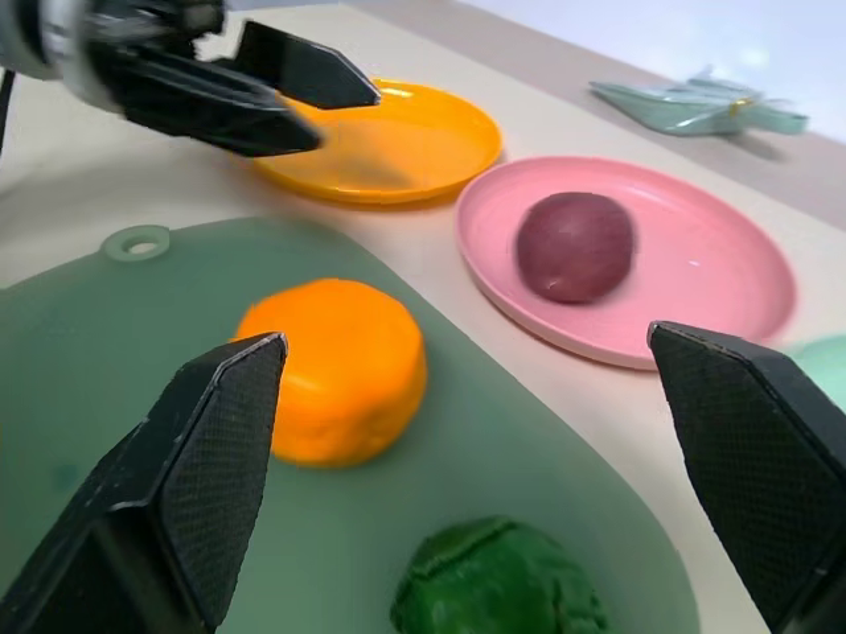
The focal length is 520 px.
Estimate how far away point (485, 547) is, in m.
0.138
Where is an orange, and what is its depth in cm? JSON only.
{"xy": [353, 377], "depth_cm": 16.8}
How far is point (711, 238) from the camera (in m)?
0.329
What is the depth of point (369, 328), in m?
0.180
